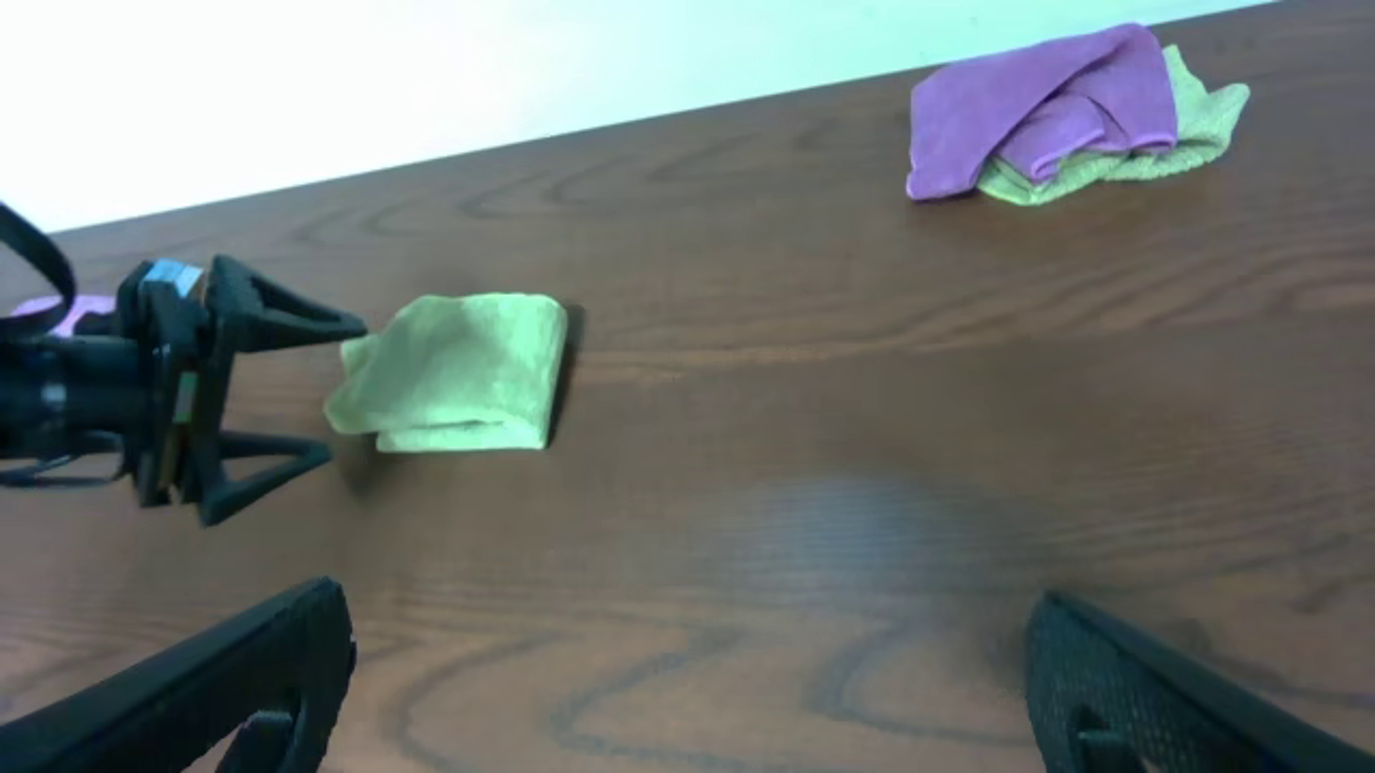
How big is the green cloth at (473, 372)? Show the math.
Real span ≈ 15.2 cm
Edges: (348, 376), (558, 370)
Apparent span = sqrt((558 - 348)^2 + (376 - 370)^2) = 210 px
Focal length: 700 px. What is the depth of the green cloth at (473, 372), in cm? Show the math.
Distance from the camera = focal length * real span / apparent span = 700 * 15.2 / 210 = 50.7 cm
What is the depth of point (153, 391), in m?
0.32
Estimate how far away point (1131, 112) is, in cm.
47.2
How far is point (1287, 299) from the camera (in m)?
0.41
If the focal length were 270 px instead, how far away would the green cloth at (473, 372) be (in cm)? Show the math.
Distance from the camera = focal length * real span / apparent span = 270 * 15.2 / 210 = 19.5 cm
